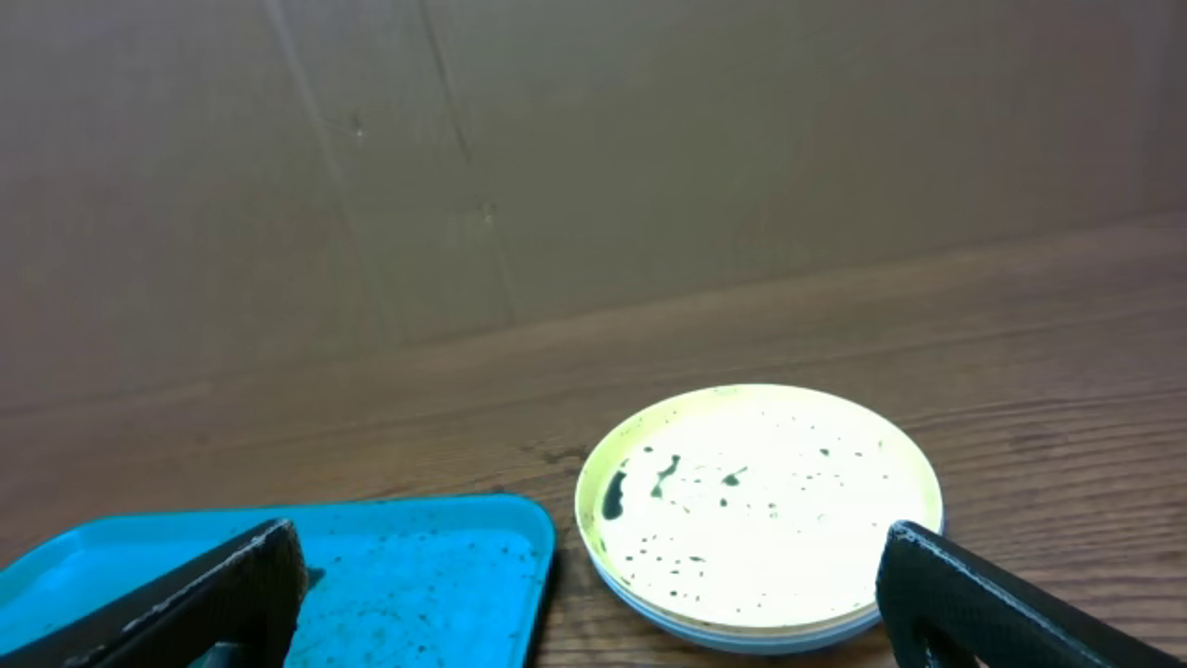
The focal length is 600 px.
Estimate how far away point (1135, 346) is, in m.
0.387
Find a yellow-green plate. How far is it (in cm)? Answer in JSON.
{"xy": [748, 485], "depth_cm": 33.8}
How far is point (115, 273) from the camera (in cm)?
67.6
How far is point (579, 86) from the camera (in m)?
0.547
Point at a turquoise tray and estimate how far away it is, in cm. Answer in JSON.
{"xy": [427, 594], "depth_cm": 33.3}
